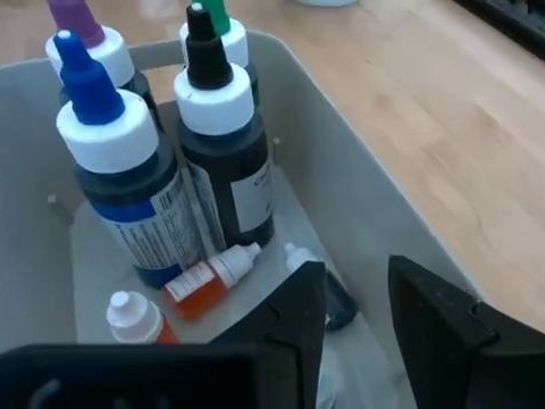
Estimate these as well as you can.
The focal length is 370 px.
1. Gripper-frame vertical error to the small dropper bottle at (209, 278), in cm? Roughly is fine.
4 down
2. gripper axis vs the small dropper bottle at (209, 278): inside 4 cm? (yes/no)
no
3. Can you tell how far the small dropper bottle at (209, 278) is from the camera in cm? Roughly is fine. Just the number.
17
